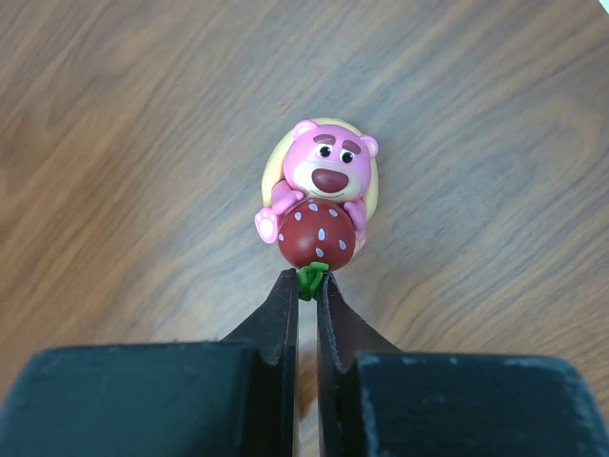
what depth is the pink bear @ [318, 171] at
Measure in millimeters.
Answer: It's roughly 145 millimeters from the lens.
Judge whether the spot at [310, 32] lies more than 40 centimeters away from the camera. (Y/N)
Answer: N
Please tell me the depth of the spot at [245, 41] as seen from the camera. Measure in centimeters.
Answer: About 18.9 centimeters from the camera.
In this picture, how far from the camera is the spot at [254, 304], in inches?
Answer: Roughly 8.9 inches from the viewpoint.
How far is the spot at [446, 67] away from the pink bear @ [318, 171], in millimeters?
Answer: Close to 90 millimeters.
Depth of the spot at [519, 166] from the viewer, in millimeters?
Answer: The camera is 184 millimeters from the spot at [519, 166].
